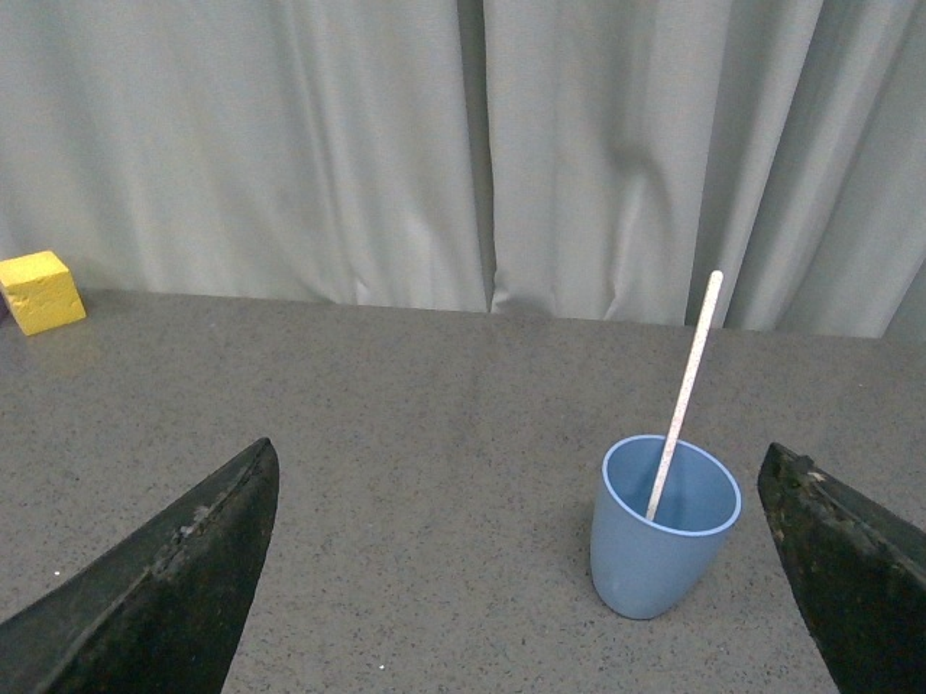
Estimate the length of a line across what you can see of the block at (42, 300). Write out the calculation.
Physical size ≈ 8.3 cm
Endpoints: (28, 255), (51, 328)
Size in the image = √((51 - 28)² + (328 - 255)²) = 77 px
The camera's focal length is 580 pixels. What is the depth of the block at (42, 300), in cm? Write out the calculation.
Distance from the camera = focal length × physical size / size in the image = 580 × 8.3 / 77 = 62.5 cm
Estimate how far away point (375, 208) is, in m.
0.624
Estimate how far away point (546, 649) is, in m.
0.352
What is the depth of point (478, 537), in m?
0.418
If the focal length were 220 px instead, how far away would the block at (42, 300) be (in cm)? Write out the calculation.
Distance from the camera = focal length × physical size / size in the image = 220 × 8.3 / 77 = 23.7 cm
